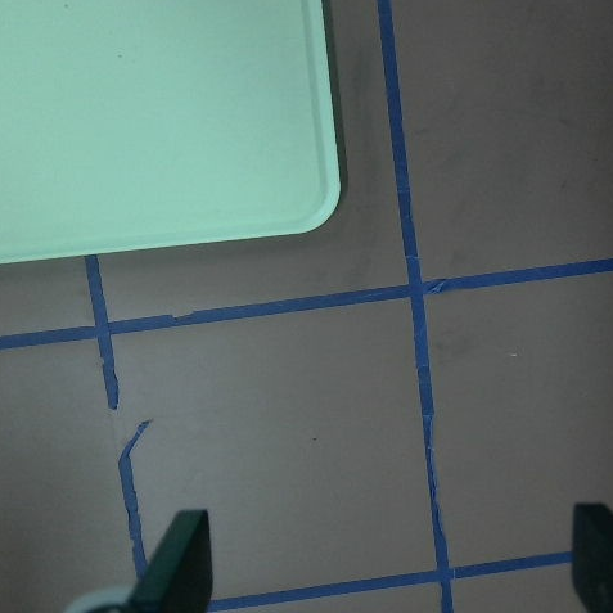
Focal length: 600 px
<question>Tell me the along-axis distance from the gripper's tips to the rectangular mint-green tray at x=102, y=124. Measure in cm. A rough figure will do.</question>
<answer>Approx. 29cm.</answer>
<question>Please give the horizontal and the vertical move that line up the jaws with the rectangular mint-green tray. Measure in cm. A rough figure will do.</question>
<answer>It needs 19cm to the left and 16cm up.</answer>
